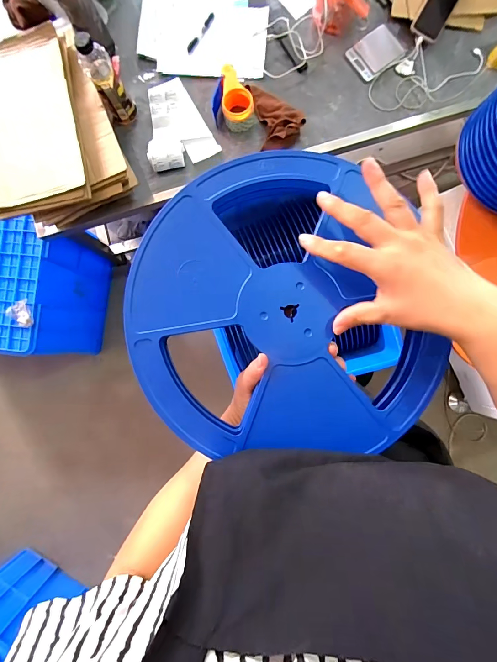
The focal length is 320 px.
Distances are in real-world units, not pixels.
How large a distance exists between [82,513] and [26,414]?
1.678ft

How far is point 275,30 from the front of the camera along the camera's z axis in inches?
34.92

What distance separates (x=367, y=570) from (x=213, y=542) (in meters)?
0.098

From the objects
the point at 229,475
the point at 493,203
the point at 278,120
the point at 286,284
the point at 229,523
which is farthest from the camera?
the point at 278,120

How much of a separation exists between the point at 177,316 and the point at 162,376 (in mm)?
61

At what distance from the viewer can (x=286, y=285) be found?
329mm

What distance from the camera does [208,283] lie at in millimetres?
327

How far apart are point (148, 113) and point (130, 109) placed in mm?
62

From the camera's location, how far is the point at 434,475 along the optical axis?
24.6cm

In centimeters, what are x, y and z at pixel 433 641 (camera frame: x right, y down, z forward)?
(8.8, 14.8, 15.5)

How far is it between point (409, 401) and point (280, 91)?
935 mm

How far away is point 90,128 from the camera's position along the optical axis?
810 millimetres

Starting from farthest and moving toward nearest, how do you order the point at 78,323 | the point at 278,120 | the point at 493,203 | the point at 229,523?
the point at 78,323 > the point at 278,120 > the point at 493,203 > the point at 229,523

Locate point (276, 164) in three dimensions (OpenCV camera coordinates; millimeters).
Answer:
(28, -169, 328)

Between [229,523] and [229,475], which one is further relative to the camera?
[229,475]

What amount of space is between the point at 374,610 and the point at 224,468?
135mm

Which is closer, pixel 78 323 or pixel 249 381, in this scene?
pixel 249 381

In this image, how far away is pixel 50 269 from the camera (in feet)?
3.333

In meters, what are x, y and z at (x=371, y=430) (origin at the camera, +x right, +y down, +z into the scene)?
(0.121, 0.098, 0.320)

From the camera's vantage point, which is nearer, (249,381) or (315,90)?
(249,381)

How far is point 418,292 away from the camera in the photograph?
0.263m

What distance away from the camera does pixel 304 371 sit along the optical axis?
12.68 inches

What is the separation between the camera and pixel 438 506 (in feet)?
0.725
